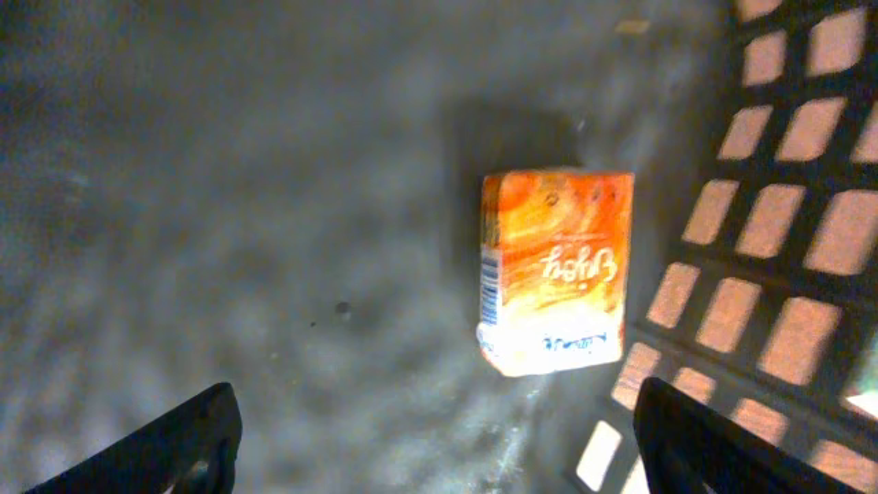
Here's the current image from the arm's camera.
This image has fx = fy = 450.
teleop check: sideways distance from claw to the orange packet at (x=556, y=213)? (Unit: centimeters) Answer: Roughly 4.2 centimeters right for the orange packet at (x=556, y=213).
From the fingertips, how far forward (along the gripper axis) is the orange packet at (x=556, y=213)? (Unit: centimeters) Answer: 7.9 centimeters from the fingertips.
